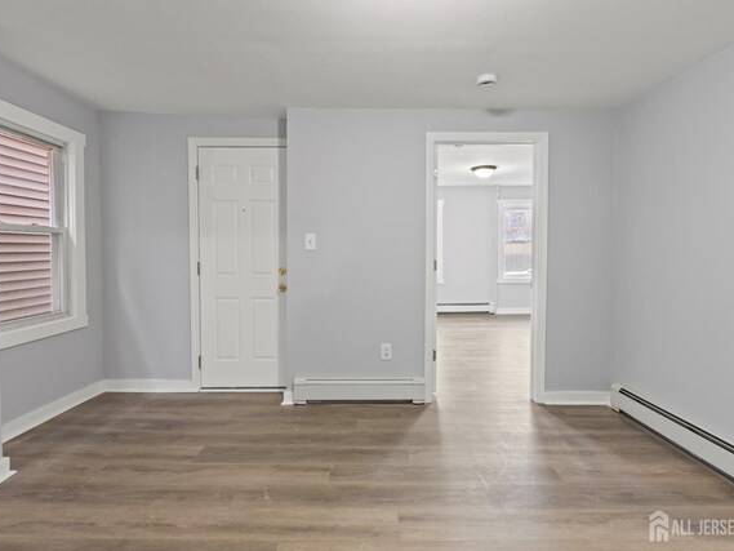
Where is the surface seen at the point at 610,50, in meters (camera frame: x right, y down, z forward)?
(1.30, -1.19, 2.59)

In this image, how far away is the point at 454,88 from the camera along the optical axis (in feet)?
10.5

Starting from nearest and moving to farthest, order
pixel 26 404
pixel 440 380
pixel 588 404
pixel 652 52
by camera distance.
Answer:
pixel 652 52 → pixel 26 404 → pixel 588 404 → pixel 440 380

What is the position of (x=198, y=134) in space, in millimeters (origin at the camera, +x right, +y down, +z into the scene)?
(-1354, -1128, 3944)

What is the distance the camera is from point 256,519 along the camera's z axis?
83.6 inches

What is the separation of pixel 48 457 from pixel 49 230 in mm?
1532

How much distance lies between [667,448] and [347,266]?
2368mm

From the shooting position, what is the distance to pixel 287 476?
2.51m

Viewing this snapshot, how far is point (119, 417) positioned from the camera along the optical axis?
3402 mm

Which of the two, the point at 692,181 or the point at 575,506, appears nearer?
the point at 575,506

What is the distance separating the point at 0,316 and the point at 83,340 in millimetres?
733

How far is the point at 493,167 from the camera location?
22.2 feet

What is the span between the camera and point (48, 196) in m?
3.46

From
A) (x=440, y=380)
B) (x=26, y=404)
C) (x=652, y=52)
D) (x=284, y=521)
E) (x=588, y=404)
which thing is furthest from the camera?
(x=440, y=380)

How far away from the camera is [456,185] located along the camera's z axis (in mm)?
8575

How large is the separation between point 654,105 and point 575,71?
70 centimetres

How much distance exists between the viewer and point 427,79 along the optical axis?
3.03 metres

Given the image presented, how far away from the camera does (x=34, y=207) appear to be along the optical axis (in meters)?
3.30

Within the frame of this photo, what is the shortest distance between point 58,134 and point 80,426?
6.46ft

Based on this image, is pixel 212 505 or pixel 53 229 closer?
pixel 212 505

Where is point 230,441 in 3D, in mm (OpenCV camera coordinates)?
(-830, 1011, 2987)

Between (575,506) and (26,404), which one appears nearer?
(575,506)

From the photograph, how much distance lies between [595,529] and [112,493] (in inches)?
85.8
